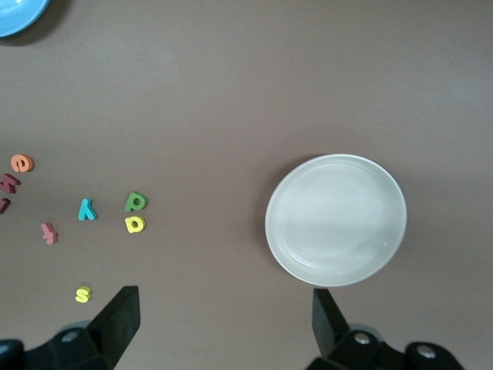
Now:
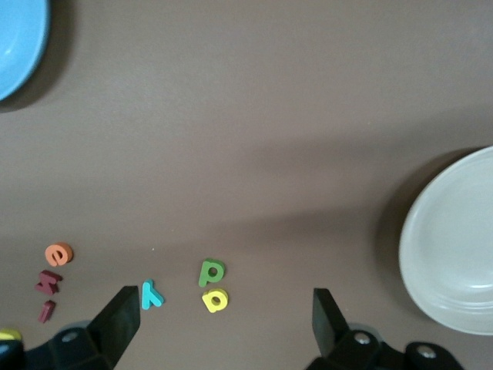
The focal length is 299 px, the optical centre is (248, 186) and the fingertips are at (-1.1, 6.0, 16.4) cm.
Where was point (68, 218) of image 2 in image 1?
[35, 137]
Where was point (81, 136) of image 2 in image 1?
[60, 78]
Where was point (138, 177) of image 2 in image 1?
[96, 120]
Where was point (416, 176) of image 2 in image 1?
[288, 166]
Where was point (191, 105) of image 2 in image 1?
[145, 77]
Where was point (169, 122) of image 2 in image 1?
[127, 85]
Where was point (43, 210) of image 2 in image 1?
[17, 127]
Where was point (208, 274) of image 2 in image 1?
[133, 202]
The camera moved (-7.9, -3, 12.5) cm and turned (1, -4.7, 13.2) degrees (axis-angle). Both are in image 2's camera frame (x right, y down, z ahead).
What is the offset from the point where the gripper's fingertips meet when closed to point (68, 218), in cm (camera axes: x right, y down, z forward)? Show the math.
Same point in image 1: (35, 137)
Lens distortion: small
Corrected for the turn = (35, 137) rotated by (-1, 4.7, -13.2) degrees = (66, 189)
Shift in y = 189 - 218 = -29 px
Pixels from centre = 189 - 186 = 3 px
Depth = (focal length · move down - pixels from centre · move ahead) / shift = (299 · (-3) - 3 · 12.5) / (-29) = (-897 - 37.5) / (-29) = -934.5 / (-29) = 32.2 cm
Right of the camera ≈ -19.6 cm
Down from the camera ≈ 3.5 cm
Offset = (right, down, depth) - fingertips = (-19.6, 3.5, 32.2) - (-1.1, 6.0, 16.4) = (-18.5, -2.5, 15.8) cm
Between the fingers? no
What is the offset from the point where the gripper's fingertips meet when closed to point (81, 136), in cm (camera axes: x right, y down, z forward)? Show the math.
Same point in image 1: (60, 78)
Lens distortion: small
Corrected for the turn = (60, 78) rotated by (-1, 4.7, -13.2) degrees = (76, 129)
Shift in y = 129 - 136 = -7 px, too small to triangulate
Estimated depth ≈ 30.3 cm
Right of the camera ≈ -17.1 cm
Down from the camera ≈ -5.1 cm
Offset = (right, down, depth) - fingertips = (-17.1, -5.1, 30.3) - (-1.1, 6.0, 16.4) = (-16.0, -11.1, 13.9) cm
Between the fingers? no
